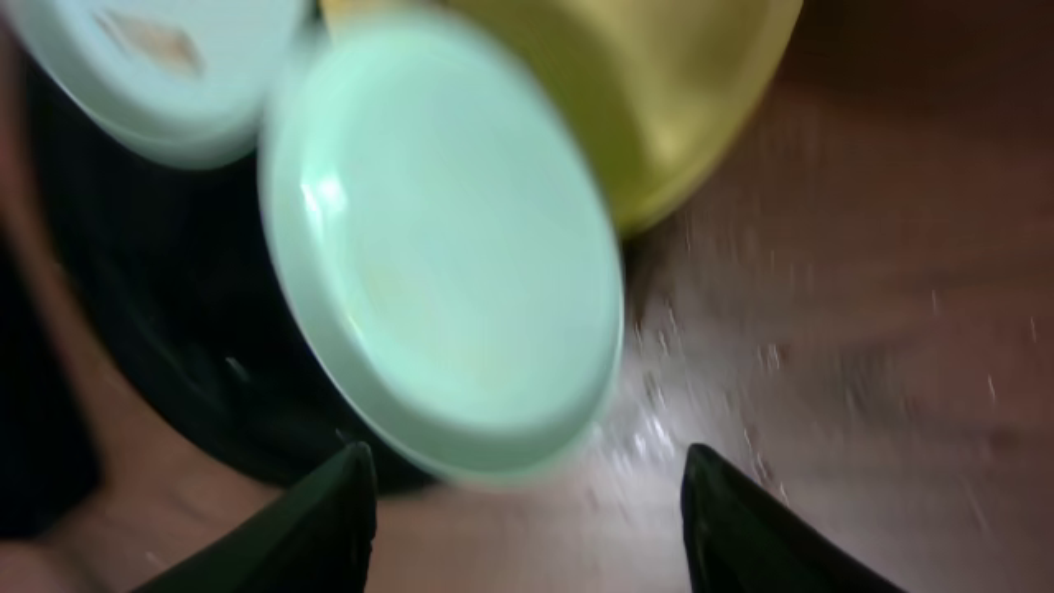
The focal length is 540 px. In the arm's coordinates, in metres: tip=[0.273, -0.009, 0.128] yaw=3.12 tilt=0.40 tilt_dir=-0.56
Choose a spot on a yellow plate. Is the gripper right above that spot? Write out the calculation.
Yellow plate: at (652, 68)
Going straight down, the gripper lands at: (639, 308)
Error right in the picture: about 0.001 m
Error up in the picture: about 0.092 m
Picture right, in the arm's axes = (cos(yaw), sin(yaw)) = (cos(3.12), sin(3.12)) = (-1.000, 0.022)
Picture up, in the arm's axes = (-sin(yaw), cos(yaw)) = (-0.022, -1.000)
Move = error right * picture right + error up * picture up = 0.001 * (-1.000, 0.022) + 0.092 * (-0.022, -1.000) = (-0.003, -0.092) m
Target = tip + move = (0.273, -0.009) + (-0.003, -0.092) = (0.270, -0.101) m
Distance to move = sqrt((-0.003)^2 + (-0.092)^2) = 0.092 m
Lined up (within 0.02 m)? 0.092 >= 0.02, so no
